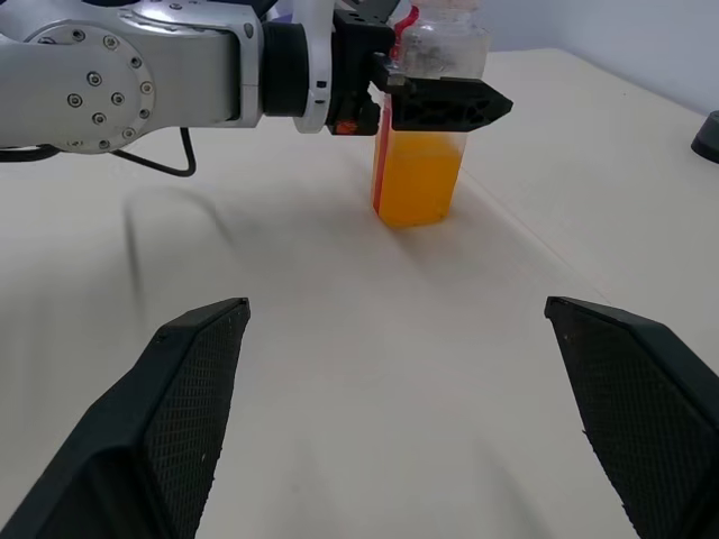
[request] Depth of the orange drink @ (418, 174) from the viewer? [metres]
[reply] Around 0.306 metres.
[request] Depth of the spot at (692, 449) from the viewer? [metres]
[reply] Around 0.061 metres.
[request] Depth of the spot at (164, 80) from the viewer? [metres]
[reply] Around 0.211 metres.
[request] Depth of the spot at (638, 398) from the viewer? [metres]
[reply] Around 0.071 metres.
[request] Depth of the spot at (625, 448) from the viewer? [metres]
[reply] Around 0.074 metres.
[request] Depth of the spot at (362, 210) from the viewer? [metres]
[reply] Around 0.341 metres.
